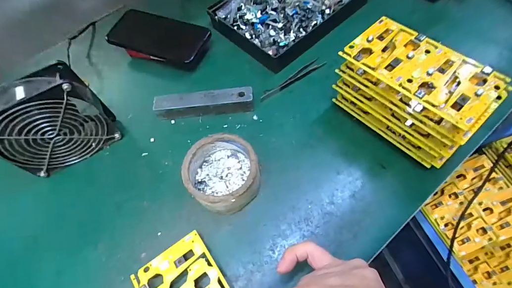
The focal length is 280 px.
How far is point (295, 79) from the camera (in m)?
0.415
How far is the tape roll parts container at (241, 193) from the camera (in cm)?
33.1
